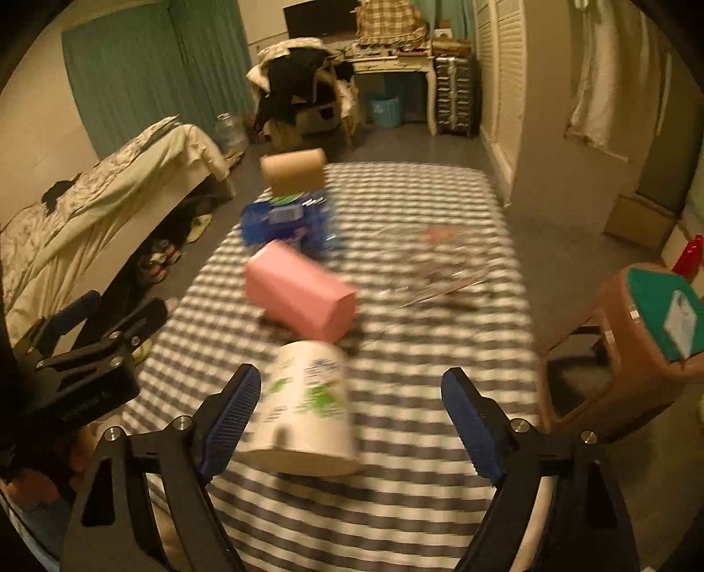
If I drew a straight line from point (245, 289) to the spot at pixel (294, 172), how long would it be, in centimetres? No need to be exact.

Roughly 20 cm in a straight line.

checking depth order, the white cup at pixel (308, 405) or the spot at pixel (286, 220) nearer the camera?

Pretty sure it's the white cup.

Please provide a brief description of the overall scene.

The photo shows a room in which several objects, including a white cup, a pink object and a blue bottle-like item, rest on a checked surface. Black gripper jaws are visible in the foreground. A bed stands to the left, a stool to the right, and a cluttered desk and a chair draped with clothing are in the background.

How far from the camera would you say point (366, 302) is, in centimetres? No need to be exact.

Around 26 cm.

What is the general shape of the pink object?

It has a roughly cylindrical shape and is lying on its side.

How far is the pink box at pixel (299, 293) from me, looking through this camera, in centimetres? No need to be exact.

That's 21 cm.

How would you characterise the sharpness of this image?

Somewhat soft and blurry.

